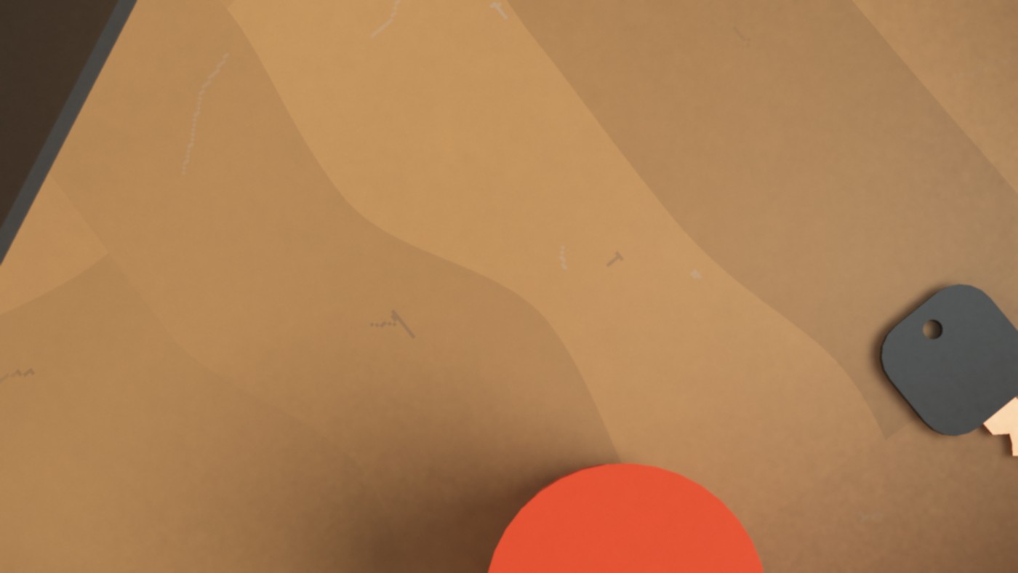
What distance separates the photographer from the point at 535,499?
0.39 metres

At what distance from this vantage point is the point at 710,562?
0.39 metres

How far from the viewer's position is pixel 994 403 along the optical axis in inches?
18.25

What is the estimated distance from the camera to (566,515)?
39.2cm

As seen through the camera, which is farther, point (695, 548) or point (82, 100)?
point (695, 548)

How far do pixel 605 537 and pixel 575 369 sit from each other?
0.08 meters

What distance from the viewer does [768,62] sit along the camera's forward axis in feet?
1.55

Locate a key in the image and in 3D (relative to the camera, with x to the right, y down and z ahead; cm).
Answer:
[957,364], at (9.1, 1.6, 46.4)

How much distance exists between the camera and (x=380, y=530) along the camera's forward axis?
0.47m

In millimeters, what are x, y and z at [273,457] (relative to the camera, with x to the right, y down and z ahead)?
(-48, 35, 470)

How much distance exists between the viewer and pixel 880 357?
1.530 feet

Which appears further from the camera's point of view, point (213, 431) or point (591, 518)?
point (213, 431)

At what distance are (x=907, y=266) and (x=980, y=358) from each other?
24 millimetres

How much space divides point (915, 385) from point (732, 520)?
8.8cm

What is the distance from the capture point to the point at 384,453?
1.539 ft

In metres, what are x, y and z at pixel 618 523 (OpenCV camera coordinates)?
(0.019, 0.040, 0.392)

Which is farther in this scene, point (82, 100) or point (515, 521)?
point (515, 521)
